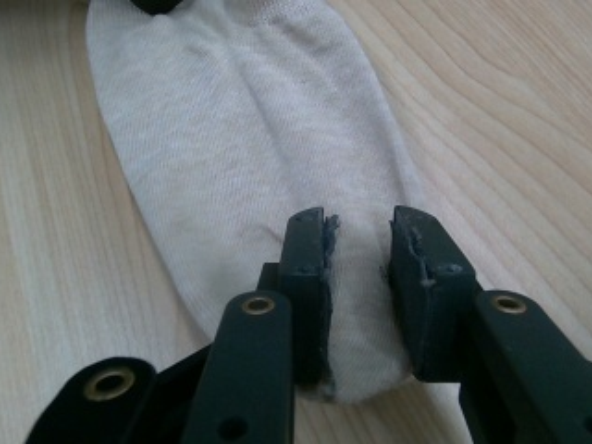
[request] What's the length of the vector from the sock at column 241, row 139 to the spot at pixel column 346, row 102?
a) 10.7 centimetres
b) 2.1 centimetres
c) 3.6 centimetres
d) 6.3 centimetres
[reply] c
[request] Find the distance between the sock at column 241, row 139 and the camera.
a) 24.2 centimetres
b) 7.2 centimetres
c) 3.9 centimetres
d) 13.2 centimetres
[reply] d
[request] Find the real distance, not the image one, between the spot at pixel column 361, row 383 and the spot at pixel column 563, row 265.
a) 1.7 centimetres
b) 6.6 centimetres
c) 3.4 centimetres
[reply] b
